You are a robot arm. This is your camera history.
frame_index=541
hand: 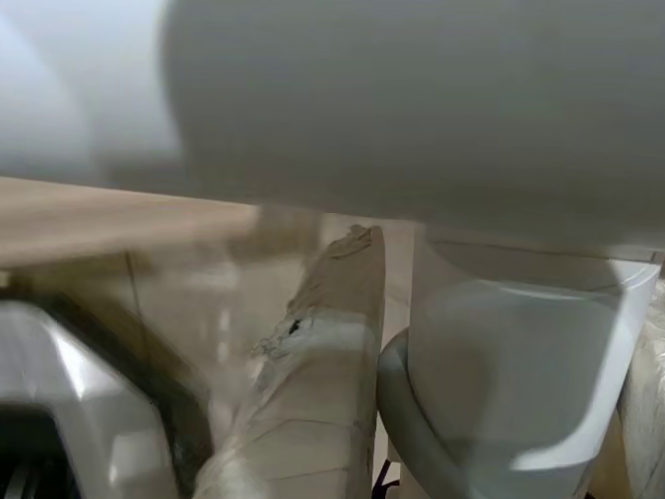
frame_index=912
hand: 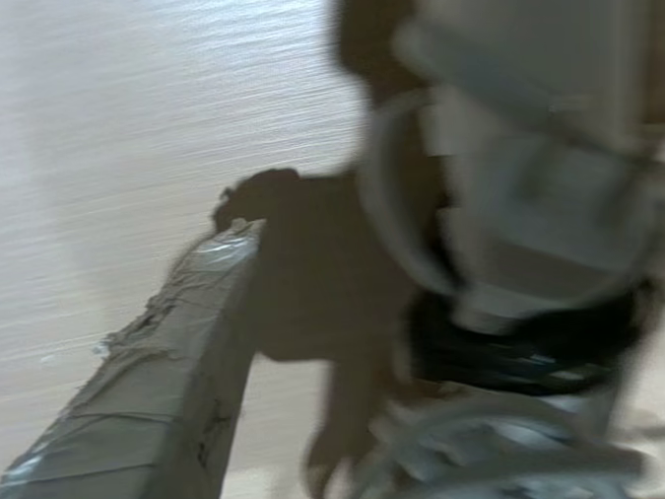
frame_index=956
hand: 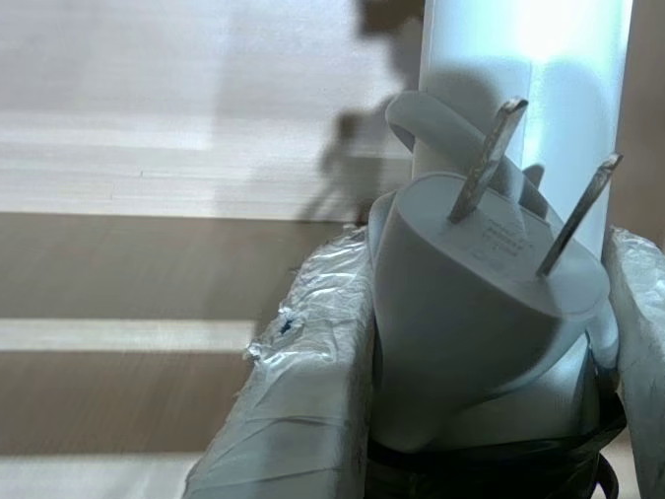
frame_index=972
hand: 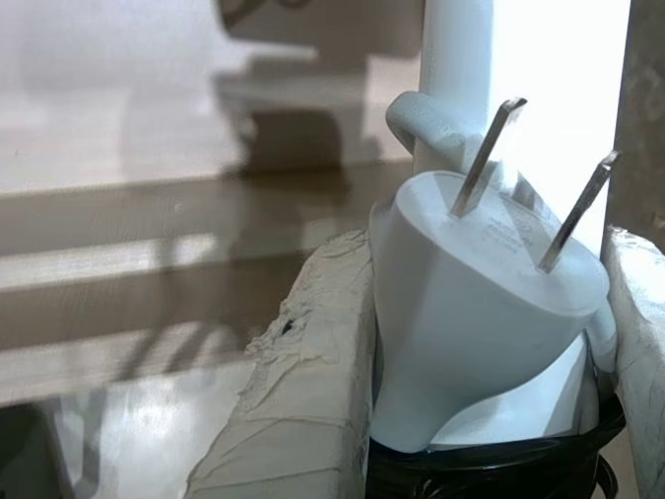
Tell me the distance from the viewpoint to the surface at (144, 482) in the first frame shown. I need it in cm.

63.9 centimetres

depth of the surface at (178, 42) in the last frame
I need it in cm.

46.9 centimetres

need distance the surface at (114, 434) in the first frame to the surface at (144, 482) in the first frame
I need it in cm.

6.2 centimetres

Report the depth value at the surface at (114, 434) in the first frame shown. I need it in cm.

61.7 centimetres

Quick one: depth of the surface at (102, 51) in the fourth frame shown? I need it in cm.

46.0 centimetres

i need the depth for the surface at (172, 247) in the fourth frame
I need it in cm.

40.3 centimetres

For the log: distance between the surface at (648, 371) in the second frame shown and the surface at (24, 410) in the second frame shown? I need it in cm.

17.7 centimetres

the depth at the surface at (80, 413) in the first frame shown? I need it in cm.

60.4 centimetres

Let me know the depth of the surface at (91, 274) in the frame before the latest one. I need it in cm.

37.4 centimetres

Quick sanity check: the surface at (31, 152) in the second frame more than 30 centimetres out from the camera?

No

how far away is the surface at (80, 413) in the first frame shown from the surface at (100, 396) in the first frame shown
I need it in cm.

2.1 centimetres

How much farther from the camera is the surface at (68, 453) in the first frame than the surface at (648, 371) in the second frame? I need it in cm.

43.1 centimetres

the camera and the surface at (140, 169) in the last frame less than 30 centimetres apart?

No

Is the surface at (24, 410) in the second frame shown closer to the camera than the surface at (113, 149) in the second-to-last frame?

Yes

